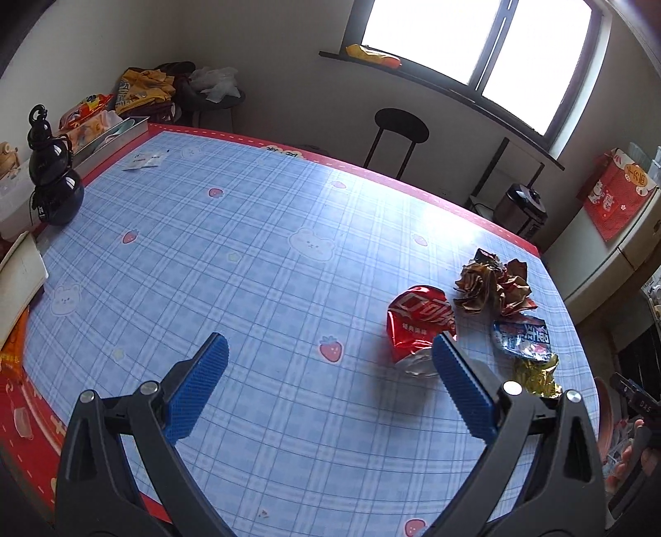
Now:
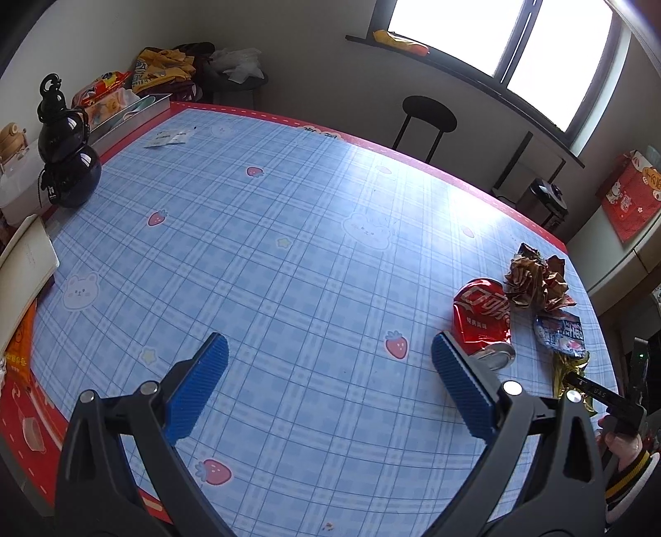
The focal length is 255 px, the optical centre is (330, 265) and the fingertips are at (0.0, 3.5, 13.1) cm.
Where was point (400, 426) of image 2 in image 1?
[331, 424]
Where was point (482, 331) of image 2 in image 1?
[421, 337]
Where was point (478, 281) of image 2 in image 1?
[416, 288]
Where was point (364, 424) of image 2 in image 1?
[295, 419]
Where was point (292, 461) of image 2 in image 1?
[230, 448]
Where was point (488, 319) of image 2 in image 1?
[428, 325]
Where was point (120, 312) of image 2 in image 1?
[97, 317]
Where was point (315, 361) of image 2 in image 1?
[252, 361]
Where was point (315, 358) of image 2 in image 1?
[252, 358]
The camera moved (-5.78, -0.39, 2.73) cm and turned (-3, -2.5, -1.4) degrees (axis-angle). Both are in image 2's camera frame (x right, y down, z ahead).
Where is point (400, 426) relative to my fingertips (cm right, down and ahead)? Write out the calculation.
Same point in image 1: (331, 424)
Lens distortion: too large to triangulate
Depth: about 19.6 cm
Right of the camera: about 6.4 cm
Down from the camera: about 15.0 cm
Offset = (right, down, depth) - fingertips = (6.4, 15.0, 19.6) - (0.0, 3.5, 13.1) = (6.4, 11.5, 6.5) cm
Would the fingertips close on that exact spot? no
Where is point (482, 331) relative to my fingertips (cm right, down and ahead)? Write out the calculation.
Same point in image 1: (421, 337)
Lens distortion: too large to triangulate
Depth: about 24.3 cm
Right of the camera: about 17.1 cm
Down from the camera: about 7.5 cm
Offset = (right, down, depth) - fingertips = (17.1, 7.5, 24.3) - (0.0, 3.5, 13.1) = (17.1, 4.0, 11.2) cm
Would the fingertips close on that exact spot? no
